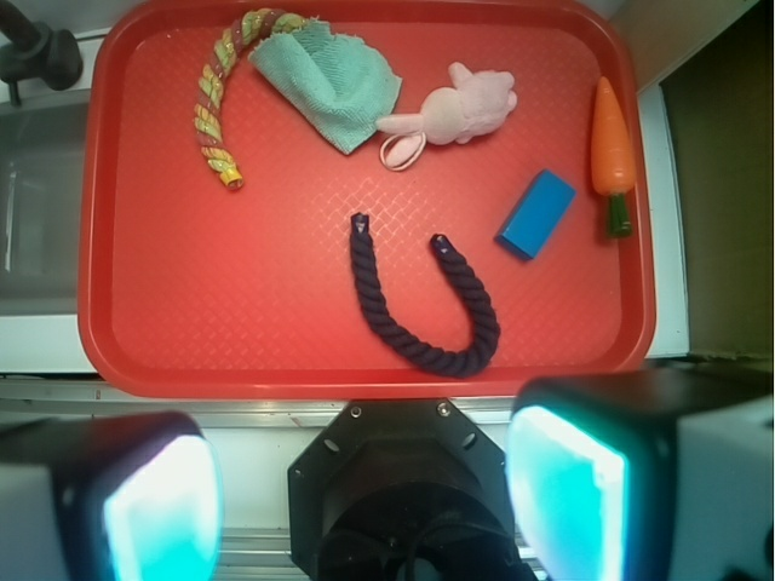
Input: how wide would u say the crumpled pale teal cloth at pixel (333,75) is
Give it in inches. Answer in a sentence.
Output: To fit around the crumpled pale teal cloth at pixel (333,75), the fingers should spread 3.3 inches.
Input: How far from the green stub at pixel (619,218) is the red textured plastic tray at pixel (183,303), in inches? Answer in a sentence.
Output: The distance separating the red textured plastic tray at pixel (183,303) and the green stub at pixel (619,218) is roughly 12.3 inches.
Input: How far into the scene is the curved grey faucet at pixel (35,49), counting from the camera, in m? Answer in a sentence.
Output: Measured from the camera, the curved grey faucet at pixel (35,49) is 0.262 meters away.
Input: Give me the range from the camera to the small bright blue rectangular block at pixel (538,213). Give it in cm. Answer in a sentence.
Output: From where the picture was taken, the small bright blue rectangular block at pixel (538,213) is about 27.7 centimeters away.
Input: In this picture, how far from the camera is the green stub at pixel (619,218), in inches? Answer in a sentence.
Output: The distance between the lens and the green stub at pixel (619,218) is 10.6 inches.
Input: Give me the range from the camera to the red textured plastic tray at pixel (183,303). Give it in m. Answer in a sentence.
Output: In camera coordinates, the red textured plastic tray at pixel (183,303) has a depth of 0.285 meters.
